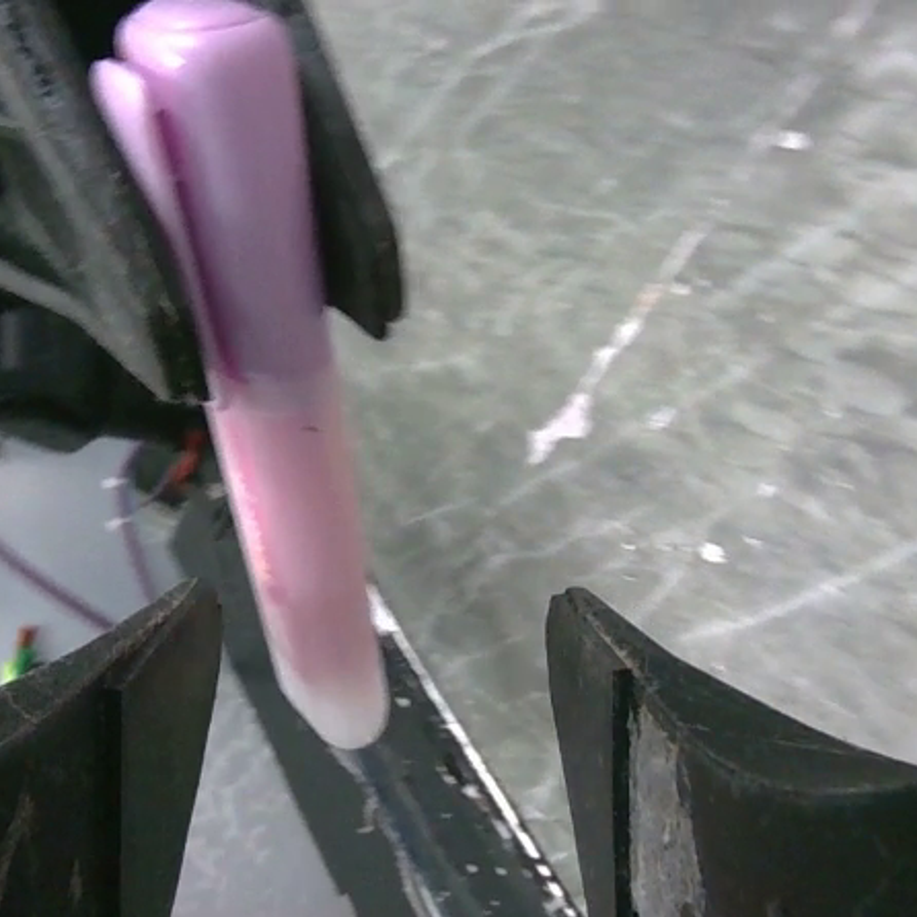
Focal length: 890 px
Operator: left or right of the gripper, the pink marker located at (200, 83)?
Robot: left
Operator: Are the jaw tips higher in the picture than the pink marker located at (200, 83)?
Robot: no
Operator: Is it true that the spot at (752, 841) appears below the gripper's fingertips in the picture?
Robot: yes
